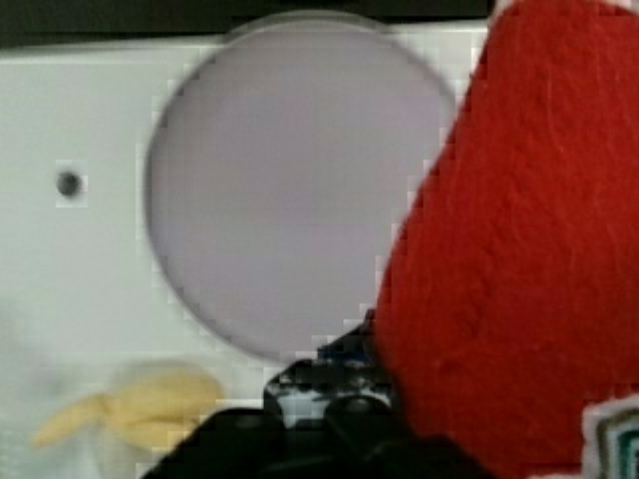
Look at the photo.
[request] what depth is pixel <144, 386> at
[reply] Its depth is about 46.0 cm.
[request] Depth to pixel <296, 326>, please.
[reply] Close to 43.4 cm.
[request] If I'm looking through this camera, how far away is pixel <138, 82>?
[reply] About 44.7 cm from the camera.
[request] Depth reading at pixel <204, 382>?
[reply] Somewhere near 45.5 cm.
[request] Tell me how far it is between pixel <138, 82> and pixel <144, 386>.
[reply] roughly 21.8 cm
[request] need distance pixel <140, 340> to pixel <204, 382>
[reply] Looks like 5.6 cm.
